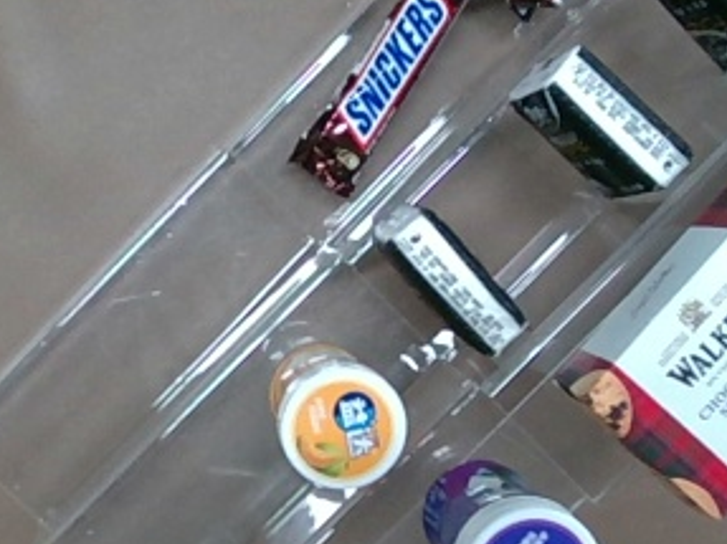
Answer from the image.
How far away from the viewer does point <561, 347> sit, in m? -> Close to 0.571 meters.
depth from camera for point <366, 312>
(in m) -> Looks like 0.581 meters.
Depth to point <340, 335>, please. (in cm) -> 58.1 centimeters or so.
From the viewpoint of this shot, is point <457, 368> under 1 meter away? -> yep
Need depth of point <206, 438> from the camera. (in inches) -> 22.5 inches.
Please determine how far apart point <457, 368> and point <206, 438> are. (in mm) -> About 149 millimeters apart.
